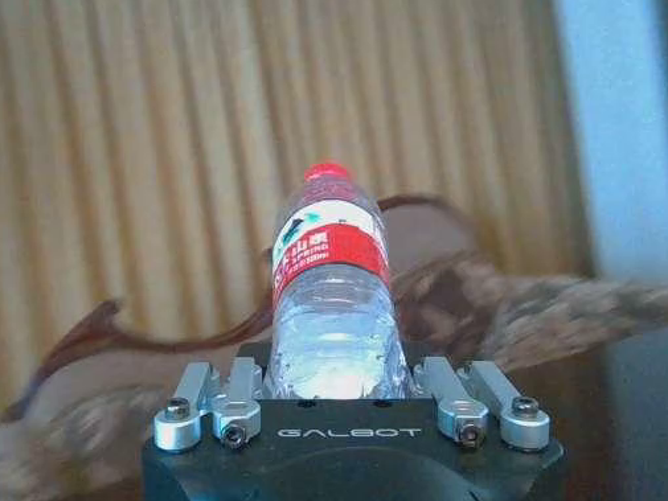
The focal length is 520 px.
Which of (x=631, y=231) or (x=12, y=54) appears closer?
(x=12, y=54)

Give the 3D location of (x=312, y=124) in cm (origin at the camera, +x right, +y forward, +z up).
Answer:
(-9.7, 234.9, 57.2)

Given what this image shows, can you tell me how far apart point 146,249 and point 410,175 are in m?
1.26

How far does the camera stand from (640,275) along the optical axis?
215.4cm

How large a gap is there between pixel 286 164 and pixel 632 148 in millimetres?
1418

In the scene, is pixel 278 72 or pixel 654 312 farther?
pixel 278 72

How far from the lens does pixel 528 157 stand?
2.75 m

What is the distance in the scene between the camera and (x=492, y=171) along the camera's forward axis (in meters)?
2.64

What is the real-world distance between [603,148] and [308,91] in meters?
1.29

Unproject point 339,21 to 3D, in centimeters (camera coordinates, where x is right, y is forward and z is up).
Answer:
(2.4, 239.4, 106.8)

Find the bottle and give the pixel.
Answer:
(332, 292)

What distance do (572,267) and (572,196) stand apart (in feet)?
1.24

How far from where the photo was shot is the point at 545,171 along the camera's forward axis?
2.78m

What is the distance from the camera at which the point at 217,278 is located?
85.71 inches

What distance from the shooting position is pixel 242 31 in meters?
2.19

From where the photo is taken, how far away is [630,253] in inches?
87.73

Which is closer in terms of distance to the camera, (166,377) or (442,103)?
(166,377)

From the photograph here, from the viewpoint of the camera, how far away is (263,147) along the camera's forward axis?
2208 mm
